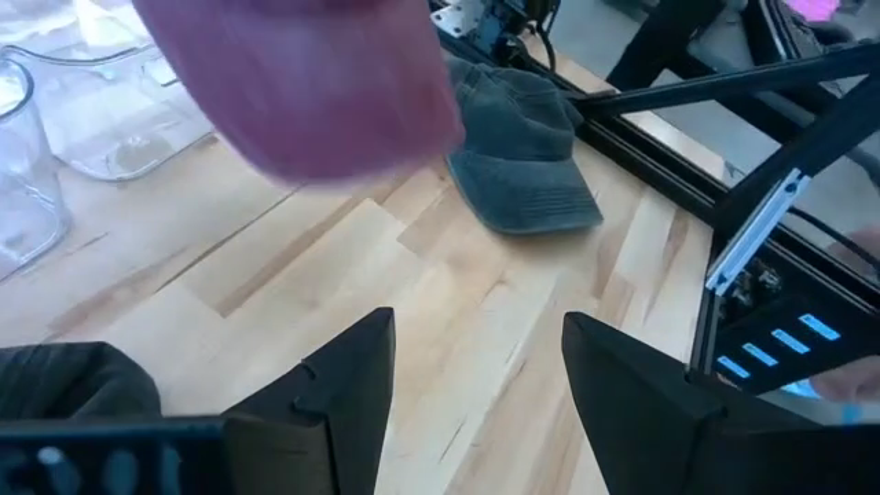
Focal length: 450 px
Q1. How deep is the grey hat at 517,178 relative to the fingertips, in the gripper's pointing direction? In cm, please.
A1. 31.9

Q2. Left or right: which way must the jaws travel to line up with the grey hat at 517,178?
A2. right

